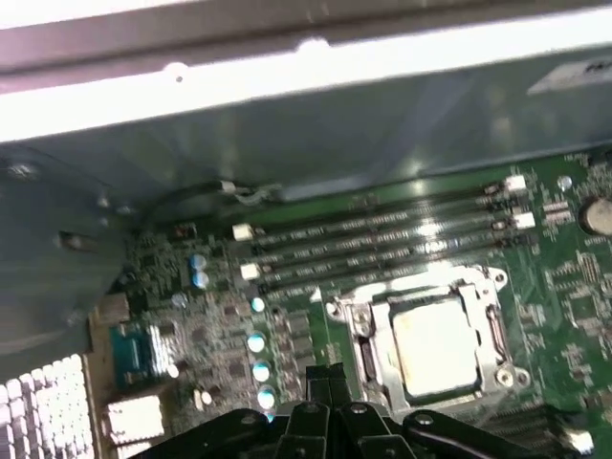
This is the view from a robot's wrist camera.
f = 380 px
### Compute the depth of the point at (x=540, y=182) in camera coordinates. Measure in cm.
22.0 cm, roughly.

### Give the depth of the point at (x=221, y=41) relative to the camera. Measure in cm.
Somewhere near 6.4 cm.

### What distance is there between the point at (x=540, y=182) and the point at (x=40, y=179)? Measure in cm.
approx 24.1 cm

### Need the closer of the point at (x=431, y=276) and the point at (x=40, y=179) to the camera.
Going with the point at (x=40, y=179).

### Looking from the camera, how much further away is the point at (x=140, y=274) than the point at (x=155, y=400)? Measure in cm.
The gap is 3.4 cm.

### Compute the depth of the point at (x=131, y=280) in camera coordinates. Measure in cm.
That's 20.1 cm.

